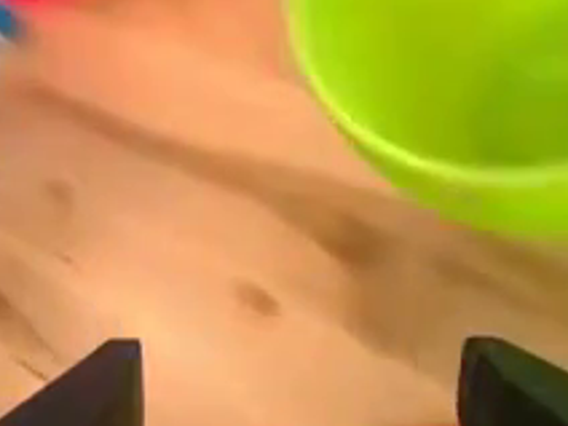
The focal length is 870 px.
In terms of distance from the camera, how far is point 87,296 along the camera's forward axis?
365mm

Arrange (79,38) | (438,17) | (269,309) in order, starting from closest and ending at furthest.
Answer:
(438,17) < (269,309) < (79,38)

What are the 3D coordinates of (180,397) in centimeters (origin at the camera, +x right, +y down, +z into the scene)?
(-4.0, 7.1, 33.2)

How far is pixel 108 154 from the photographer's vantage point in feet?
1.25

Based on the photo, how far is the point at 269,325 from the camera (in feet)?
1.06

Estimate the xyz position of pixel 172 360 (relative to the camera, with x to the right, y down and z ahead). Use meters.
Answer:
(-0.044, 0.057, 0.337)

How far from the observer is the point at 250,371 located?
32.2 cm

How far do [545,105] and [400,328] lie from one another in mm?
90

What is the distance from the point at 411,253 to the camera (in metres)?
0.31

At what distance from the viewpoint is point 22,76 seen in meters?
0.42

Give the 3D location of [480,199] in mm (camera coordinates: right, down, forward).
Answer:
(46, -3, 206)

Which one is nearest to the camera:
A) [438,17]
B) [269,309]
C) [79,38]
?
[438,17]

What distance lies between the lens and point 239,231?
1.117 feet

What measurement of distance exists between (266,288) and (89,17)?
168 mm

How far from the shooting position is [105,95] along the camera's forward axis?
391 millimetres

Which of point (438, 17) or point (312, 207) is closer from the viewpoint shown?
point (438, 17)

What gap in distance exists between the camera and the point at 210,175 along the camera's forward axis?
13.92 inches

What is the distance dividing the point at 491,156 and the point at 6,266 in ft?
0.72

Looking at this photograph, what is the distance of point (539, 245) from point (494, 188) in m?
0.10

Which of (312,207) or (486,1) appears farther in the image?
(312,207)

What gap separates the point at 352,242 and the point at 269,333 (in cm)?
4.5

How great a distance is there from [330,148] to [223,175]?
4.6 centimetres
